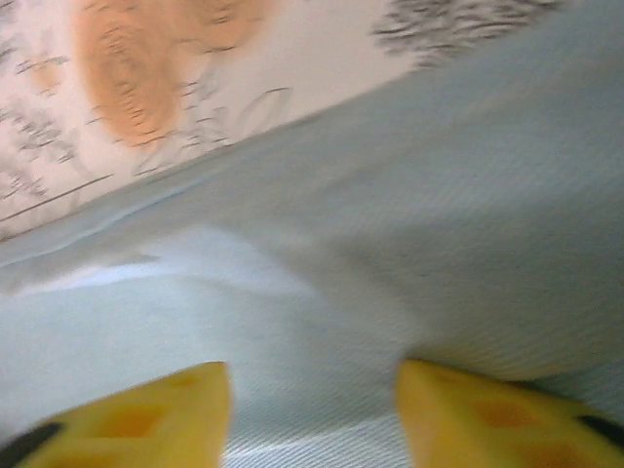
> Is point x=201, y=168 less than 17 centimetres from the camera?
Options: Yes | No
Yes
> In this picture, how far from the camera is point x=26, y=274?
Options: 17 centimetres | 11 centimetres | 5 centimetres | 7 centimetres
17 centimetres
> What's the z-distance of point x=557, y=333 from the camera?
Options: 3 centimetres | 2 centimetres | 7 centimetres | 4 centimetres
7 centimetres
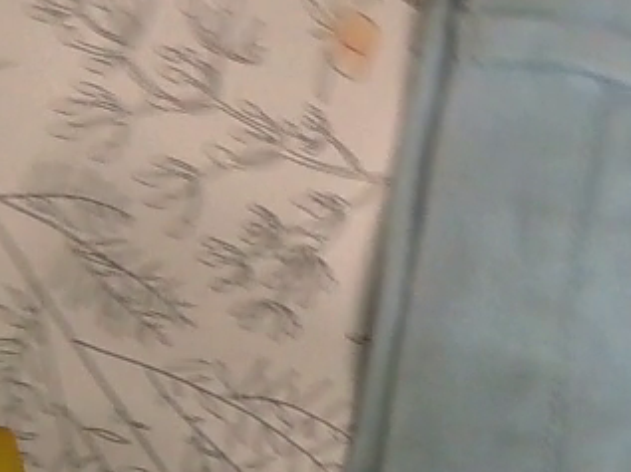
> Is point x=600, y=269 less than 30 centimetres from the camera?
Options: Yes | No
Yes
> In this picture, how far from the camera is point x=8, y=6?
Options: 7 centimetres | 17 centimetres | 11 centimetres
17 centimetres
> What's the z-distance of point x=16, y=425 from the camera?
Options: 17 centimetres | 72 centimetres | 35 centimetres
17 centimetres
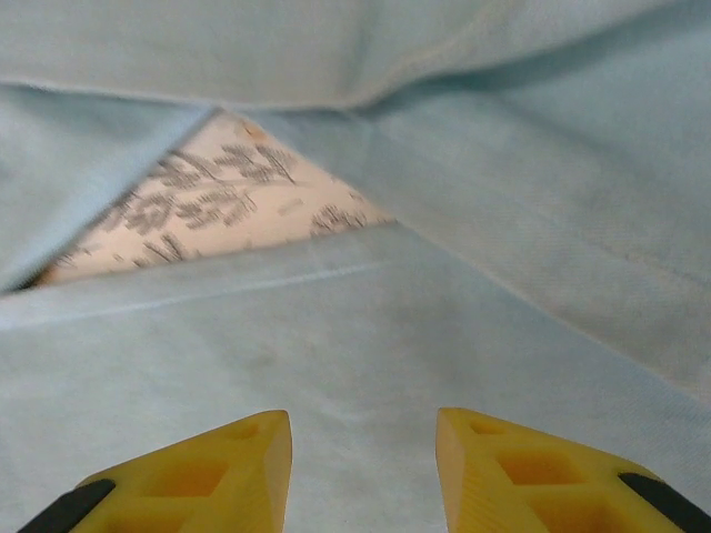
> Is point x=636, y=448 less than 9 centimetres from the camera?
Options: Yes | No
No
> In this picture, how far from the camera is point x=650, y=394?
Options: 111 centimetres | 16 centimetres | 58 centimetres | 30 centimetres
16 centimetres
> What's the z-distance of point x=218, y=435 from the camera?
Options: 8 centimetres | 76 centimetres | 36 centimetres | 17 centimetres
8 centimetres
